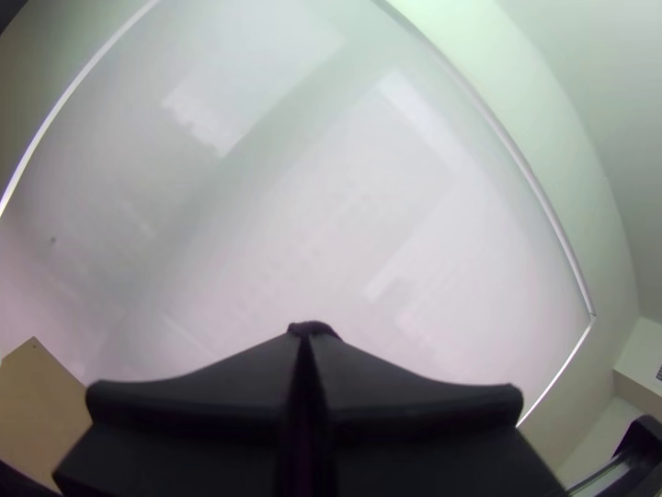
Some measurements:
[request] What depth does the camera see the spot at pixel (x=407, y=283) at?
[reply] 77.6 cm.
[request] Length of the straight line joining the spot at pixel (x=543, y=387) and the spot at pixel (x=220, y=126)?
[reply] 141.4 cm.
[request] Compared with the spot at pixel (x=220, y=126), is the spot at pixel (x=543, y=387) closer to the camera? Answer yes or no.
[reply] No.
